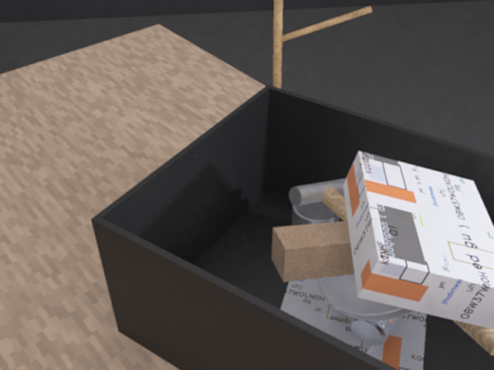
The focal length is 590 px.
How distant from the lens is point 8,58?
116.09 inches

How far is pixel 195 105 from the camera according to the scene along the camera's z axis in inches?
53.54

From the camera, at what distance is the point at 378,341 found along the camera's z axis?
0.812 m

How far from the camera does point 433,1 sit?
3.408 metres

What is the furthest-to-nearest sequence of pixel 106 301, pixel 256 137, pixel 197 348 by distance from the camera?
pixel 256 137 → pixel 106 301 → pixel 197 348

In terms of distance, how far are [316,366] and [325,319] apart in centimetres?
26.1

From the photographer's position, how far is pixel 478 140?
7.603 feet

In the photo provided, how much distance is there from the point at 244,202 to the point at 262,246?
0.299 ft

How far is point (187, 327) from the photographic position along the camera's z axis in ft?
2.400

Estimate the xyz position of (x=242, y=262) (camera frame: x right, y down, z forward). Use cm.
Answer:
(-0.7, 12.6, 96.3)

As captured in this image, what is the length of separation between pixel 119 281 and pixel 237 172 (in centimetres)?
29.5

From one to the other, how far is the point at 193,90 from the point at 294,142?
1.589ft

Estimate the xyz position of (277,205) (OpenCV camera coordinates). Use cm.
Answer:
(5.5, 3.7, 107.3)

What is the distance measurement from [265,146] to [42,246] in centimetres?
41.8

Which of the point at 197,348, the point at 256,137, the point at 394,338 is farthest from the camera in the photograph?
the point at 256,137

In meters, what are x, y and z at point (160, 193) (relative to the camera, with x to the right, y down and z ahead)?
(-0.119, 0.011, 0.815)

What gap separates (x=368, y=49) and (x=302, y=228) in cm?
236.6

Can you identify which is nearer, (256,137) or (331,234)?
(331,234)

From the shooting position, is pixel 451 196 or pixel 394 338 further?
pixel 394 338

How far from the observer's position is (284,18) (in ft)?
10.740

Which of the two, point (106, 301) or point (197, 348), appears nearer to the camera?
point (197, 348)

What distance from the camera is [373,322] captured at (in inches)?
31.54

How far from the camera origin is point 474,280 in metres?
0.627
